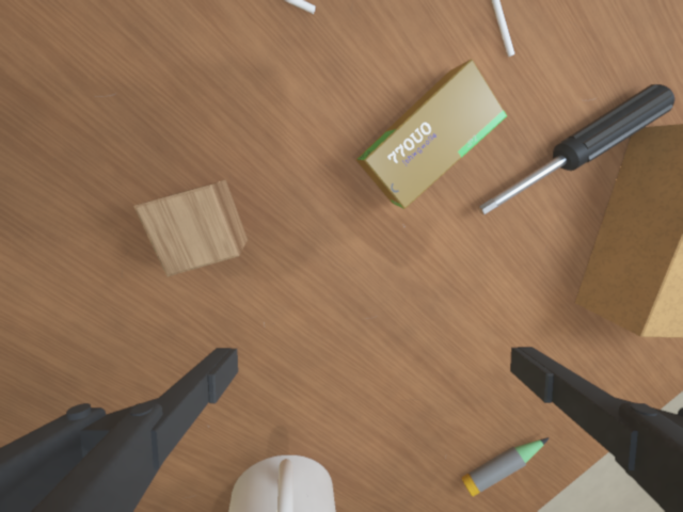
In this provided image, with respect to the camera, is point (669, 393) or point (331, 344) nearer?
point (331, 344)

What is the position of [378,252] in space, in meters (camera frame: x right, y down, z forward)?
(0.026, -0.003, 0.229)

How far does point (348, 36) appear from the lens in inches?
7.37

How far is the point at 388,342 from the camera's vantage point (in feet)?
0.826

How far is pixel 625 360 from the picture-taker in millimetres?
294

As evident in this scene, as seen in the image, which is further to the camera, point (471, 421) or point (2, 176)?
point (471, 421)

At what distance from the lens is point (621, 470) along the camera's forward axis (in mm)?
1297

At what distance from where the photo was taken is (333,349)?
0.808 feet

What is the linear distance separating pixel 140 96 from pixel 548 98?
252 millimetres

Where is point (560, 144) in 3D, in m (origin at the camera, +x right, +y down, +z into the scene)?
(0.145, -0.074, 0.213)

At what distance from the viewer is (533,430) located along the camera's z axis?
30.3 centimetres

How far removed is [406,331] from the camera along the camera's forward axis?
0.251 metres

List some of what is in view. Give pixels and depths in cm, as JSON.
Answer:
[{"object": "marker", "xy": [501, 466], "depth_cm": 29.3}, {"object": "box", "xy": [432, 134], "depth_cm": 18.3}, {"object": "block", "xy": [193, 227], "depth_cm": 16.7}, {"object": "screwdriver", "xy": [597, 138], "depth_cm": 20.5}]

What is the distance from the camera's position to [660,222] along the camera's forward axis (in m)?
0.209

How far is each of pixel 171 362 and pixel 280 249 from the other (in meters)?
0.114

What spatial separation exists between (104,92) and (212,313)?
0.144 metres

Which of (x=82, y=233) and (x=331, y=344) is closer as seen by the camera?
(x=82, y=233)

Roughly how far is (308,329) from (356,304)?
4.0 cm
